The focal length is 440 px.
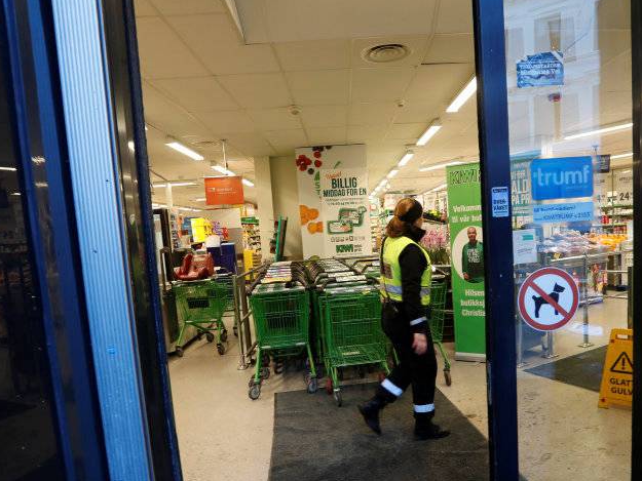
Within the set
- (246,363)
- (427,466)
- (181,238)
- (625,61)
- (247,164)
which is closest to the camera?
(625,61)

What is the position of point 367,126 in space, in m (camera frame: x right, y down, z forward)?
(0.92, -2.11, 8.39)

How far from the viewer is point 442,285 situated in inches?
193

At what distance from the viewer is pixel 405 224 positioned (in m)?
3.32

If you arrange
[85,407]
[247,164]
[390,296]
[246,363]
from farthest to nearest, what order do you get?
1. [247,164]
2. [246,363]
3. [390,296]
4. [85,407]

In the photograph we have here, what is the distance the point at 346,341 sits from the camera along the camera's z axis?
4.51m

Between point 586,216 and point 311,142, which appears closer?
point 586,216

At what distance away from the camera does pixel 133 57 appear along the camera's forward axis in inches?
55.6

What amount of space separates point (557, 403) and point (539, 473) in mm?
296

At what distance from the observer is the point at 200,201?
2502 centimetres

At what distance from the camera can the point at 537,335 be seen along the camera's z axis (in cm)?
162

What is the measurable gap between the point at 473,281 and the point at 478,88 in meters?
3.70

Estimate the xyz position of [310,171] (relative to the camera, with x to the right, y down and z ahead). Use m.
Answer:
(-0.17, -1.54, 10.32)

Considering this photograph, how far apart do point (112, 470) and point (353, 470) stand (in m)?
2.09

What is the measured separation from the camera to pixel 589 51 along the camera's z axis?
1.64 m

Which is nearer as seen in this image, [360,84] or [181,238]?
[360,84]

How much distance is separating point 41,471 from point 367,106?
21.7ft

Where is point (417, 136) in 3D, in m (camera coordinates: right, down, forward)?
(2.12, -2.20, 9.46)

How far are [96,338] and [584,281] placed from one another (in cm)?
177

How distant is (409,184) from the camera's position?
1987 cm

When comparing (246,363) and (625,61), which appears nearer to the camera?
(625,61)

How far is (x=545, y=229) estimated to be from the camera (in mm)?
1611

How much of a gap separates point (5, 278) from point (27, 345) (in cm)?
16
